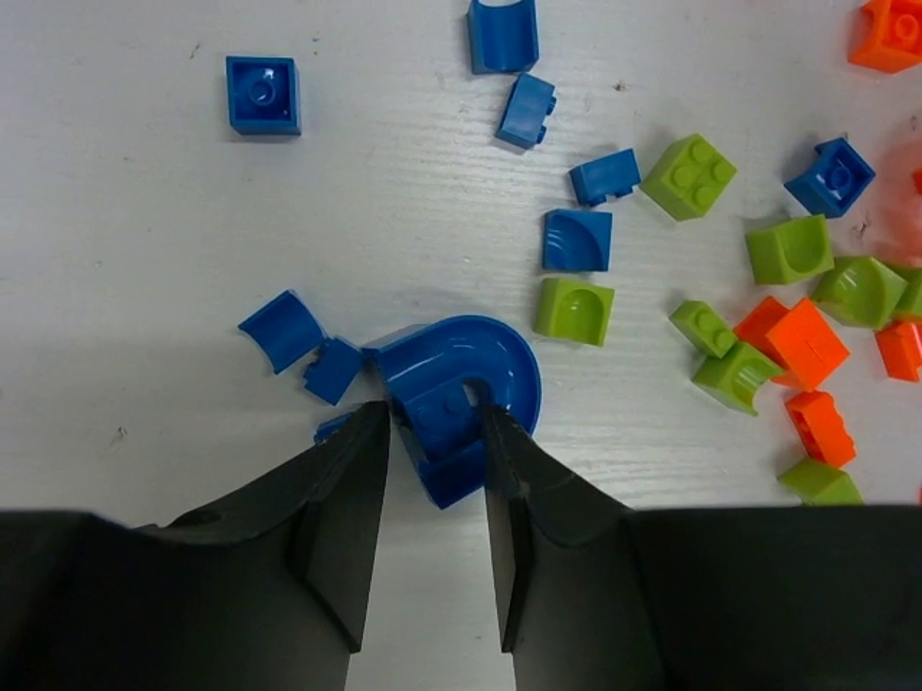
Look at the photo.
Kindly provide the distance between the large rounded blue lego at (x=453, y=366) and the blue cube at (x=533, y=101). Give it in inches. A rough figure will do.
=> 3 inches
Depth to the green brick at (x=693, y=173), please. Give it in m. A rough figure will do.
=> 0.15 meters
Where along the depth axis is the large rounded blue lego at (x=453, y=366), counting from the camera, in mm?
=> 145 millimeters
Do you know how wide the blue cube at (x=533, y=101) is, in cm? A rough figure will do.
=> 1 centimeter
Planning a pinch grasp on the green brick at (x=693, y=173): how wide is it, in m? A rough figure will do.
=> 0.02 meters
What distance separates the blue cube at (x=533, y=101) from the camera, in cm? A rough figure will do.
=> 14 centimeters
